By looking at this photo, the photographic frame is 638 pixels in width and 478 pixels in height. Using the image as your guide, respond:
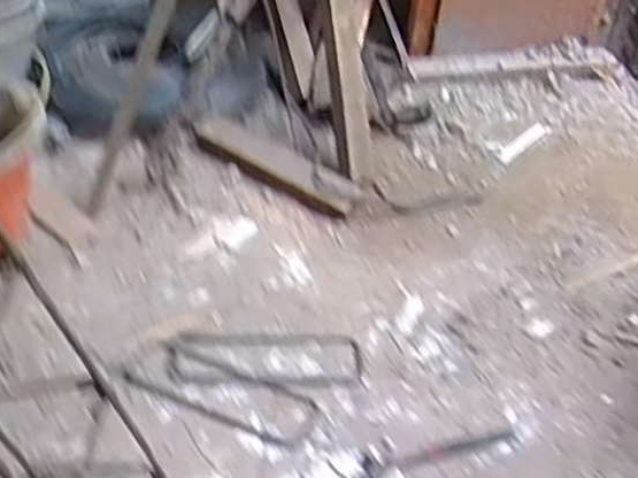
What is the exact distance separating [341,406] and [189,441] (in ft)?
0.64

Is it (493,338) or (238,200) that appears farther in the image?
(238,200)

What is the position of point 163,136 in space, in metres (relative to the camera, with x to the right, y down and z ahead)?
(-0.266, -0.176, 1.390)

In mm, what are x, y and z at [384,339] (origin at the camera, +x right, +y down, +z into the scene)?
(90, 138, 1117)

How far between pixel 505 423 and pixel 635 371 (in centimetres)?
22.0

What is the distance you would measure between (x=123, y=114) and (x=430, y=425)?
0.64 m

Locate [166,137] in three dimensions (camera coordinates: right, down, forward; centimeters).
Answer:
(-26.2, -17.4, 138.9)

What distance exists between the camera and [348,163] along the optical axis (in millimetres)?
1329

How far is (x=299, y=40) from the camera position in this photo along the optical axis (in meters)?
1.51

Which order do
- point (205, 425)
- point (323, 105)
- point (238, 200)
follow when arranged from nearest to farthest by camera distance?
1. point (205, 425)
2. point (238, 200)
3. point (323, 105)

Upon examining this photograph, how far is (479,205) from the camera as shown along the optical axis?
1.34 meters

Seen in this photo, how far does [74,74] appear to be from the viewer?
4.675ft

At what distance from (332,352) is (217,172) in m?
0.41

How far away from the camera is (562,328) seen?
1.17m

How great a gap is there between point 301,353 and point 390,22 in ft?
2.39

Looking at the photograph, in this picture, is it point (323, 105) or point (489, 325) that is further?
point (323, 105)

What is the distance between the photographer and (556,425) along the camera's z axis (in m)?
1.04

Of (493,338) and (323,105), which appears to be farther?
(323,105)

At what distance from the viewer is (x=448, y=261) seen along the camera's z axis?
4.116ft

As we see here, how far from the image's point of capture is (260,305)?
45.02 inches

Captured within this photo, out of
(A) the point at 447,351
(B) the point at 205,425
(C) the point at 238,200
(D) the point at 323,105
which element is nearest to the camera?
(B) the point at 205,425

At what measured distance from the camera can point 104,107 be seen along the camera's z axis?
1.40 metres

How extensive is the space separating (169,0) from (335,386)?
60.4 cm
